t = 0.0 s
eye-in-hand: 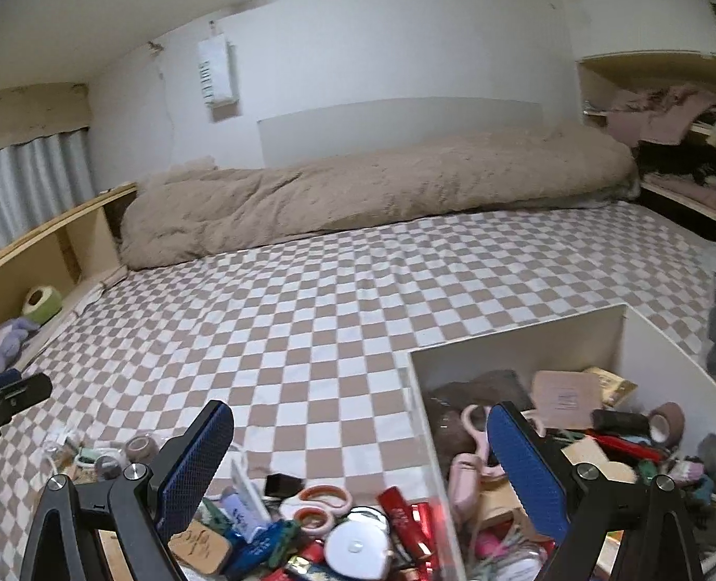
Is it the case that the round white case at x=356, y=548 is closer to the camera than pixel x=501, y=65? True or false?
true
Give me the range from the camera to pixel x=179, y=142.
107.6 cm
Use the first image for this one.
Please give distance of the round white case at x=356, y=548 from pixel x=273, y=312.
45.8 cm
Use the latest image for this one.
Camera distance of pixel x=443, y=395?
26.5 cm
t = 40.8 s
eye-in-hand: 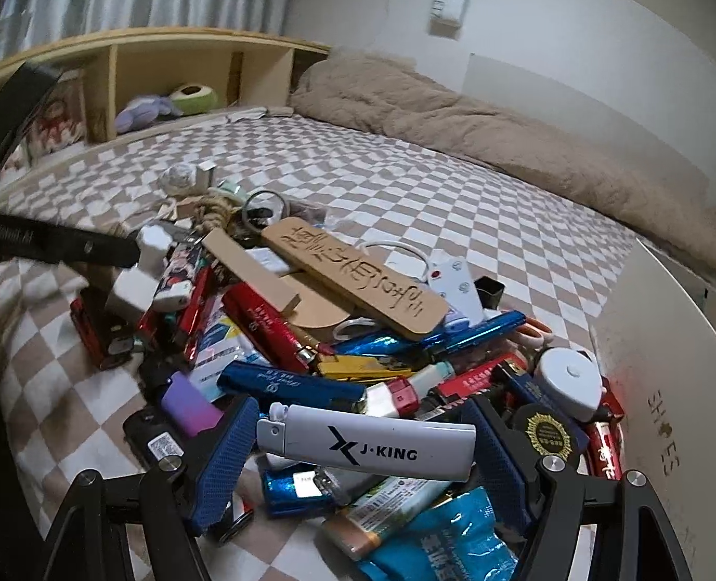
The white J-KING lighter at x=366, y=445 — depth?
9.6 cm
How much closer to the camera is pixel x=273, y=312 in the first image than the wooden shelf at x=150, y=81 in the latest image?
10.3 cm
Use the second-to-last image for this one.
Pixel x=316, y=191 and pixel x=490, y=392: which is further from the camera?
pixel x=316, y=191
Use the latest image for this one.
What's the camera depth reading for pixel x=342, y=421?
10.1 cm
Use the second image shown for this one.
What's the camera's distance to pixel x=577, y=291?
34.5 cm
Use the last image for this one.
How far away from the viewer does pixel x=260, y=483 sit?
12.7 cm
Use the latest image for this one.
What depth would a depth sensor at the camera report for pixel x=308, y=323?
20.9 cm
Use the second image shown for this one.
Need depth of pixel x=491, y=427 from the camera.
8.6 cm
